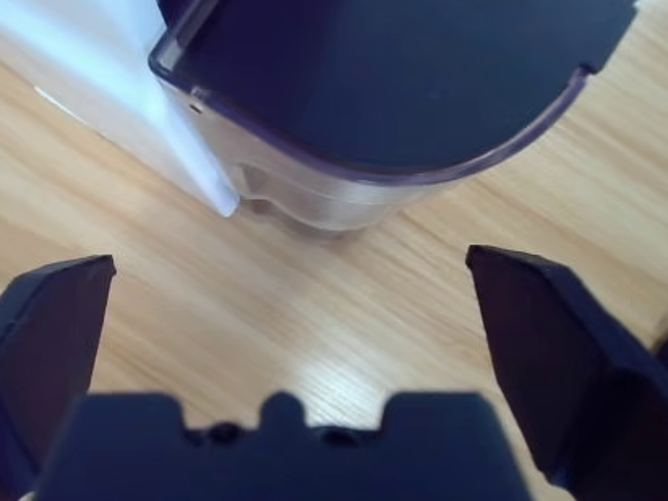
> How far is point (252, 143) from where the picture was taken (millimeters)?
98
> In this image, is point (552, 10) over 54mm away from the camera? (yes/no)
yes
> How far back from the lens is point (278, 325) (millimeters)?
253
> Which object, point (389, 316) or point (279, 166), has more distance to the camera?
point (389, 316)
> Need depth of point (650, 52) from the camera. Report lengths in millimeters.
286
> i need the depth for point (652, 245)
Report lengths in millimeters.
277
